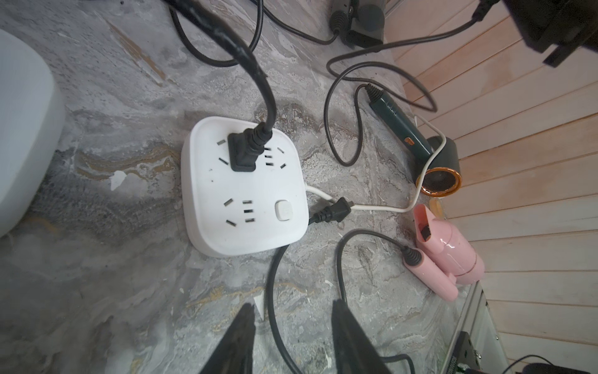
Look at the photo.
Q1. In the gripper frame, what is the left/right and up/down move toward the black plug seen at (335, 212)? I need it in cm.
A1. To center the black plug seen at (335, 212) on the tool axis, the gripper moves 4.5cm to the right and 3.3cm down.

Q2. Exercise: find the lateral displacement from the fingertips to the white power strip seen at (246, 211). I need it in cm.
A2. I'd say 3.4cm to the left.

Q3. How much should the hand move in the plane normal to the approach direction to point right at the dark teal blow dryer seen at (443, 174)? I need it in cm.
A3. The gripper should go 28.7cm to the right and 6.6cm down.

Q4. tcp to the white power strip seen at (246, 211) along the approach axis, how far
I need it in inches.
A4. That'd be 2.5in.

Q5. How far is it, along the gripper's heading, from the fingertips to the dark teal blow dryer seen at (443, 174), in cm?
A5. 30.8cm along the approach axis.

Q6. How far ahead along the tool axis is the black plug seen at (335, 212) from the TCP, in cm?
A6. About 12.9cm along the axis.

